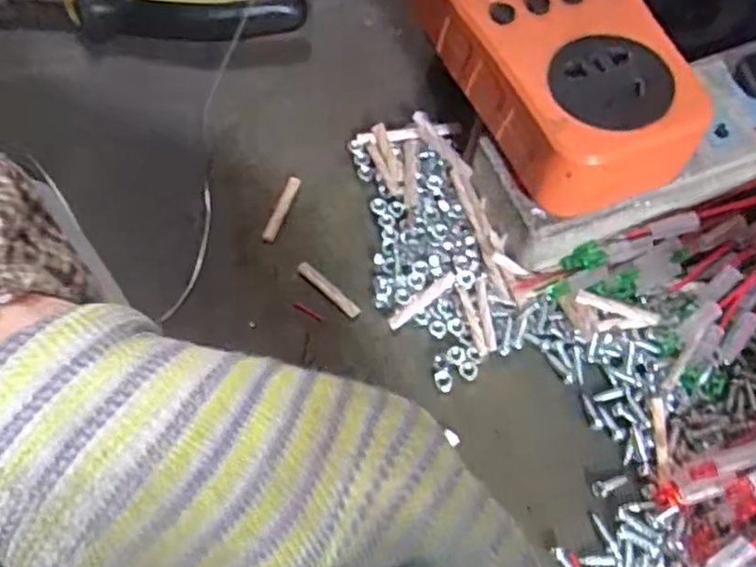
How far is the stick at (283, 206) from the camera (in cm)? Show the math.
Opposite edges: (297, 177), (266, 243)
True size ~ 2.9 cm
Size in pixels = sqrt((297 - 266)**2 + (243 - 177)**2) = 73 px
Focal length ~ 680 px
Depth = focal length * true size / size in pixels = 680 * 2.9 / 73 = 27.0 cm
